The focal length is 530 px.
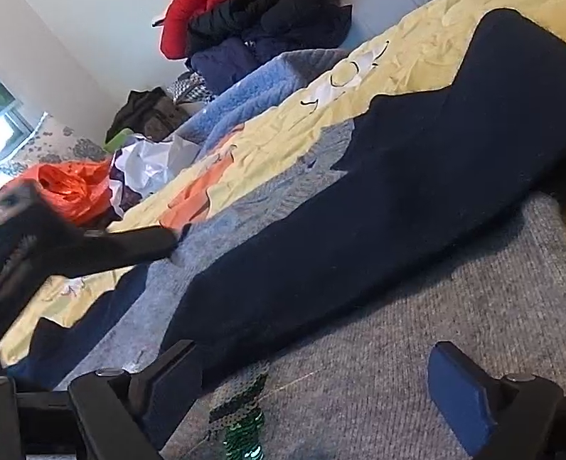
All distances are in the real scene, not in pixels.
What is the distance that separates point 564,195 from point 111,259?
166mm

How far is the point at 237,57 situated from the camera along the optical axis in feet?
5.112

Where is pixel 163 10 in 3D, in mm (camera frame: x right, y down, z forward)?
(-617, -1101, 2467)

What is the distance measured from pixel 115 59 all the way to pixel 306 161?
8.928 feet

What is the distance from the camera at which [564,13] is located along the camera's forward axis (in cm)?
26.5

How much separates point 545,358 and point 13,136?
2773 mm

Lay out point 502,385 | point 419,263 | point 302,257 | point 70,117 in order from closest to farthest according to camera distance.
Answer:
point 502,385 < point 419,263 < point 302,257 < point 70,117

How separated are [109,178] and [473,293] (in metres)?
0.873

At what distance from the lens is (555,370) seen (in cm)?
11.7

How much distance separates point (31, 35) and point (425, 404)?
10.361ft

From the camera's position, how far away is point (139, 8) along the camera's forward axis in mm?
2504

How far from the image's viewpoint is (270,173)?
42.7cm

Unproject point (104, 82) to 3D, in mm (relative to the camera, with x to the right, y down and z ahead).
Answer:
(-1054, -857, 2895)

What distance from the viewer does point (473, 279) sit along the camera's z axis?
16.5cm

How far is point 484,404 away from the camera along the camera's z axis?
87 millimetres

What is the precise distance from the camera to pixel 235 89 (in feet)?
2.840

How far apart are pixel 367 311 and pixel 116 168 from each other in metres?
0.805

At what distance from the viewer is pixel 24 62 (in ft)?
8.514

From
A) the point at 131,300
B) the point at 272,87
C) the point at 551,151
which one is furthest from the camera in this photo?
the point at 272,87

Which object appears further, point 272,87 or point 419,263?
point 272,87

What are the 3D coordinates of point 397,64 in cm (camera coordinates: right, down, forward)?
(8.9, -13.1, 39.7)

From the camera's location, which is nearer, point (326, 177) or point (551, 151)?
point (551, 151)

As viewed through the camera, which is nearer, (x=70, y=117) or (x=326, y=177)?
(x=326, y=177)
